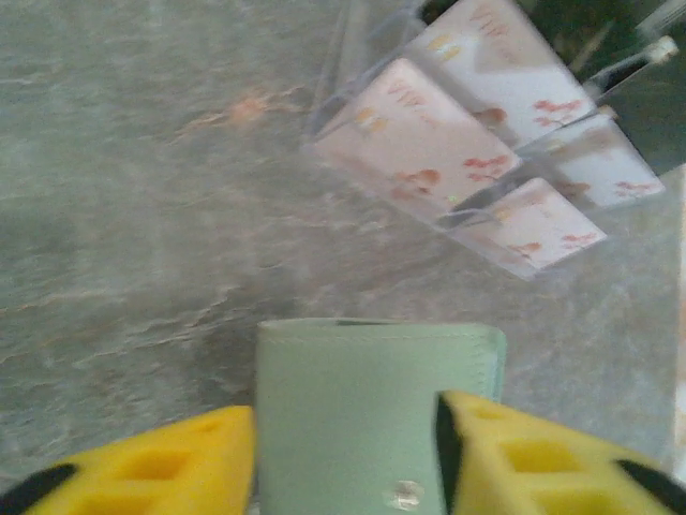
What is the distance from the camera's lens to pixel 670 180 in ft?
1.57

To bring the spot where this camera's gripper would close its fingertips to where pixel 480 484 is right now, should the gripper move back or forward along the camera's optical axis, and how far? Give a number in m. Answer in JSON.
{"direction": "back", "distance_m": 0.027}

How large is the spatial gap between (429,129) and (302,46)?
0.220 ft

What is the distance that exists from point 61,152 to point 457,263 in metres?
0.20

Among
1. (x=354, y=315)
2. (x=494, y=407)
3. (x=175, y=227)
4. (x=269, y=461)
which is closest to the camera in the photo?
(x=494, y=407)

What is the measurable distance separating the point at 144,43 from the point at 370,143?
0.09 metres

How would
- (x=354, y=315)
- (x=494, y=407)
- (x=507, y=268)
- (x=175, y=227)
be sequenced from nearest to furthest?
1. (x=494, y=407)
2. (x=175, y=227)
3. (x=354, y=315)
4. (x=507, y=268)

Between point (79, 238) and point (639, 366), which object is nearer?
point (79, 238)

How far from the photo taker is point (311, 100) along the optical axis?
0.19 metres

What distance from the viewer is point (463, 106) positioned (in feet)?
0.62

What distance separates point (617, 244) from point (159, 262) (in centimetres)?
40.6

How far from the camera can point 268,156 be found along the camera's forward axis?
6.92 inches

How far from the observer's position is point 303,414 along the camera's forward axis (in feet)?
0.41

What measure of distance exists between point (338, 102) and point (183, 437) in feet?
0.47

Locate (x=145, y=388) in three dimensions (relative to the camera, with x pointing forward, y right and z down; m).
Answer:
(0.147, -0.068, 0.046)

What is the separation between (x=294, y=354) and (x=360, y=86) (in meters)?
0.11

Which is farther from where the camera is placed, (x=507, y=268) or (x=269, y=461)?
(x=507, y=268)

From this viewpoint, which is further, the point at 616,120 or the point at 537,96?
the point at 616,120

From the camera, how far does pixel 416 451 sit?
4.98 inches

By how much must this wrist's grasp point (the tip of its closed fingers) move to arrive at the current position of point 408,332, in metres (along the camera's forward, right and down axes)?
(0.030, 0.020, -0.013)

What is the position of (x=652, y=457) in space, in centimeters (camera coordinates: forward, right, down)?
(44.5, 33.5, 21.2)

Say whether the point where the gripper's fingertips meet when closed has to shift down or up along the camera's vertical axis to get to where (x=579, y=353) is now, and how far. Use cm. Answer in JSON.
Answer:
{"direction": "down", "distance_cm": 4.4}

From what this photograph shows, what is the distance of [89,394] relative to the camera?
0.450 ft

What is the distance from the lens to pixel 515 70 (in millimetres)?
172

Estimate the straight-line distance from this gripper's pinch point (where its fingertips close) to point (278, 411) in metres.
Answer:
0.04

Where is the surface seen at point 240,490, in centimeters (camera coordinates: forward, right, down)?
(8.5, -2.0, 4.7)

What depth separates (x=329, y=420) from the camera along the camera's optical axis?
0.12 meters
